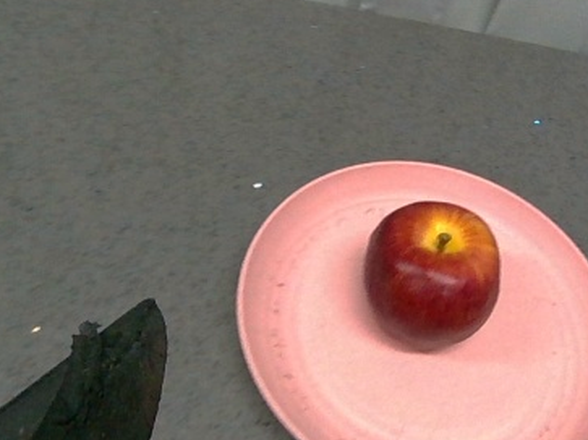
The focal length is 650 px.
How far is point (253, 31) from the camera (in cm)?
57.3
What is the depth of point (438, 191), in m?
0.452
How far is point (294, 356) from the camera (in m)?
0.363
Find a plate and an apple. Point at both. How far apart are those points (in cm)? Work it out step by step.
Plate: at (478, 423), depth: about 36.0 cm
Apple: at (431, 253), depth: about 33.9 cm
Gap in the image plane: about 10.1 cm
Depth gap = 36.0 - 33.9 = 2.1 cm
Distance = sqrt(gap in the image plane^2 + depth gap^2) = sqrt(10.1^2 + 2.1^2) = 10.3 cm
